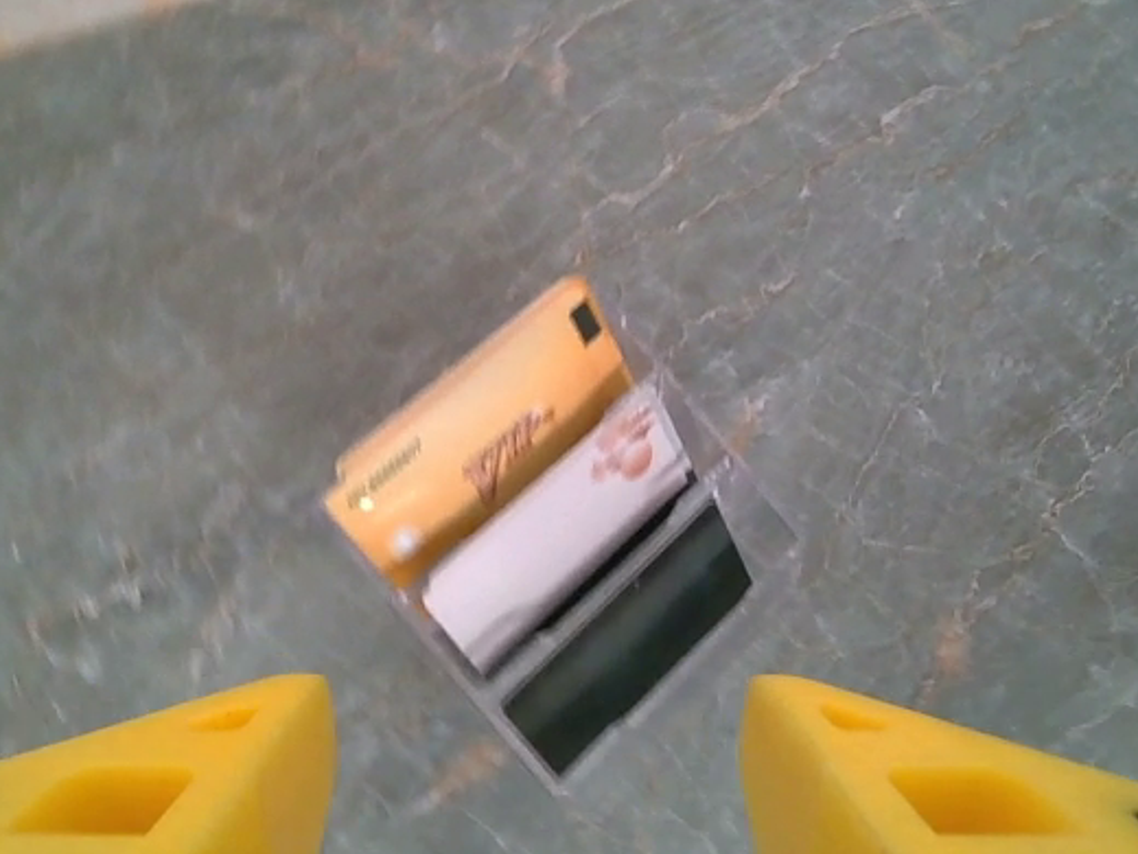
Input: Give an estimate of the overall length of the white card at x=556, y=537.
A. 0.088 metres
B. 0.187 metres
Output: A
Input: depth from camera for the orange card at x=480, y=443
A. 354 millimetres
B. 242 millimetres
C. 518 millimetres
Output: B
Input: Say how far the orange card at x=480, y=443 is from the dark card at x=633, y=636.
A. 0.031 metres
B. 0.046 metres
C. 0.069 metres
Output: C
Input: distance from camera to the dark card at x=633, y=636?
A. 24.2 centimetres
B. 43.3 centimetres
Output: A
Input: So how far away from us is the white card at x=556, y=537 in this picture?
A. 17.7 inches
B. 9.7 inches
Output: B
